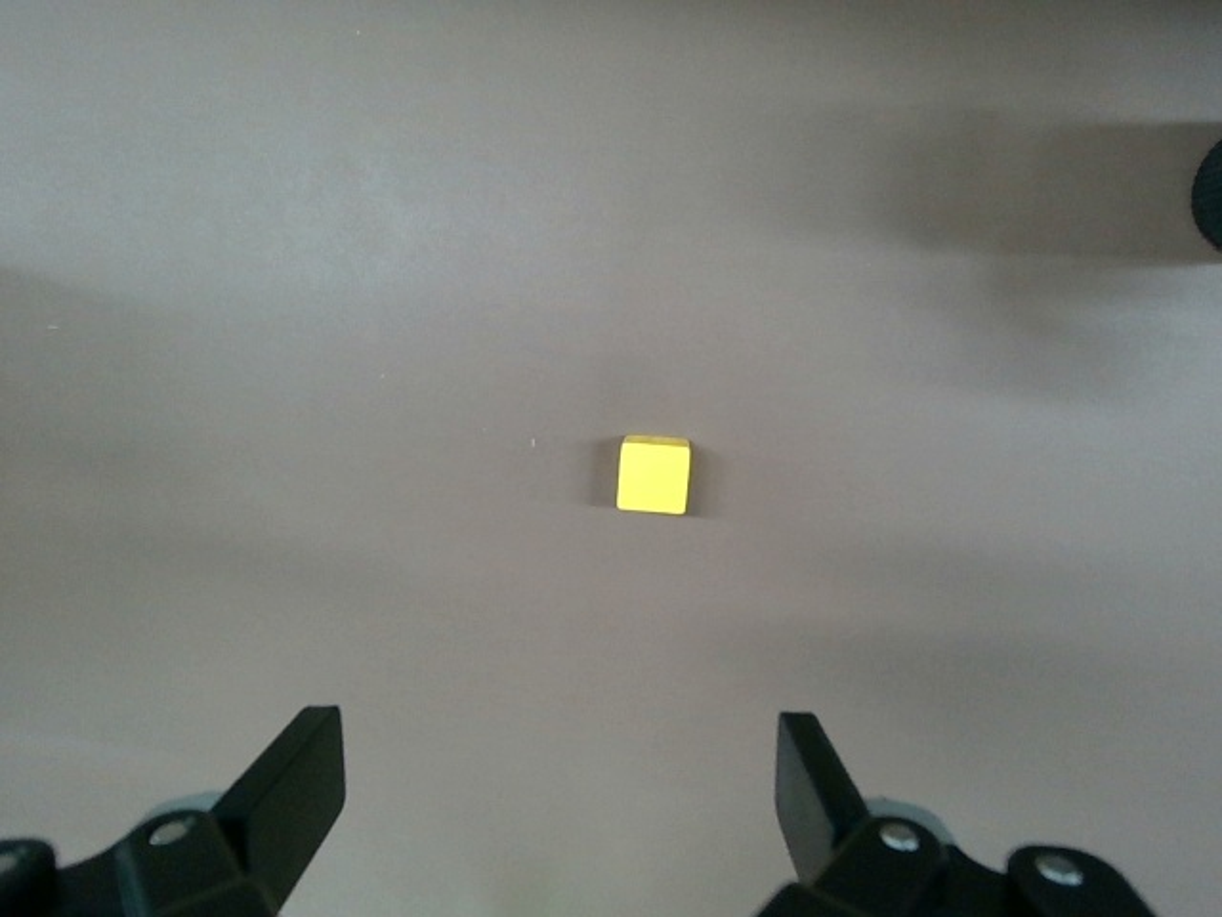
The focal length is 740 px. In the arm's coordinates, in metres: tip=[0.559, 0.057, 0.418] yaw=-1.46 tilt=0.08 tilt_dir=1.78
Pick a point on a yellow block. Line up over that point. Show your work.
Yellow block: at (655, 463)
Spot straight below the gripper: (639, 479)
Error right in the picture ≈ 0.012 m
Error up in the picture ≈ 0.012 m
Picture right, in the arm's axes = (cos(yaw), sin(yaw)) = (cos(-1.46), sin(-1.46)) = (0.111, -0.994)
Picture up, in the arm's axes = (-sin(yaw), cos(yaw)) = (0.994, 0.111)
Move = error right × picture right + error up × picture up = 0.012 × (0.111, -0.994) + 0.012 × (0.994, 0.111) = (0.013, -0.011) m
Target = tip + move = (0.559, 0.057) + (0.013, -0.011) = (0.572, 0.046) m
Length of the move = √(0.013² + (-0.011)²) = 0.017 m
Lined up before moving (within 0.02 m)? 0.017 < 0.02, so yes
